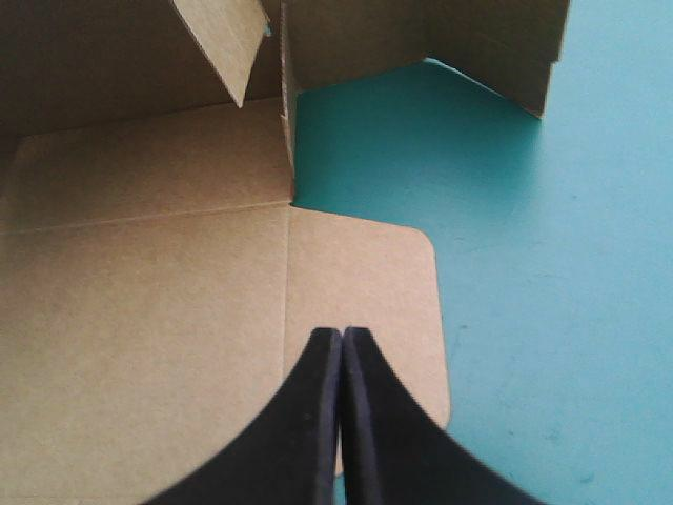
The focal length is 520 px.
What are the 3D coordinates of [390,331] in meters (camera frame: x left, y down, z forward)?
(-0.033, 0.062, 0.309)

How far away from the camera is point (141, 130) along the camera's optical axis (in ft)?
1.39

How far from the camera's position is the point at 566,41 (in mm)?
368

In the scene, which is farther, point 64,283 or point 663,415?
point 64,283

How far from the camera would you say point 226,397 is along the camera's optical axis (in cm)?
31.5

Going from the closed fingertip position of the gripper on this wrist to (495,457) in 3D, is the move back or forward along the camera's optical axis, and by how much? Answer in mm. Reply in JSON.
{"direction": "forward", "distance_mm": 148}

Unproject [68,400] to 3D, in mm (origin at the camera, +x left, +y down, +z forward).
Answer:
(172, 112, 339)

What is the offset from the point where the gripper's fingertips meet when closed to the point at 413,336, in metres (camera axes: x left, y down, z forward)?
(-0.045, 0.031, 0.182)

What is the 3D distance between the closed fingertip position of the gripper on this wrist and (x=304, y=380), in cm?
3.1

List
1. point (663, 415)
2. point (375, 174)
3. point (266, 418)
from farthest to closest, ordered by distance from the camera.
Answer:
point (375, 174) > point (663, 415) > point (266, 418)

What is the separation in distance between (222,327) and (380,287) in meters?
0.10

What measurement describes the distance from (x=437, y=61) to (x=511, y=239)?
15.1 cm

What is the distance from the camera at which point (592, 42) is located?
36.4cm

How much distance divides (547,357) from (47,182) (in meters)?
0.39

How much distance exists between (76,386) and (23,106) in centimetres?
21.9

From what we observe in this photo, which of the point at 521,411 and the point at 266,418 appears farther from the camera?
the point at 521,411

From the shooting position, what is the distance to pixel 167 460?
308 millimetres

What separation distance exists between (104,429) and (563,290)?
288 millimetres

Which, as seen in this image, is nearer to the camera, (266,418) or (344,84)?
(266,418)

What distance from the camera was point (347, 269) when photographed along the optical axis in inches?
13.06

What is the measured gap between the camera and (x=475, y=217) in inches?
12.96

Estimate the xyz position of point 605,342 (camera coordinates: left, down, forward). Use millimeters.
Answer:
(-145, 62, 282)

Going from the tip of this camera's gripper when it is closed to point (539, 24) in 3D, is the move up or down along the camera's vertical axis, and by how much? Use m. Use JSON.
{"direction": "up", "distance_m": 0.145}

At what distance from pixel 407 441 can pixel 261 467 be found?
0.02 metres

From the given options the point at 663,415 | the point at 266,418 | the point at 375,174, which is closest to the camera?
the point at 266,418

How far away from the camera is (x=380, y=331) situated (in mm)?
310

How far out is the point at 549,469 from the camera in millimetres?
263
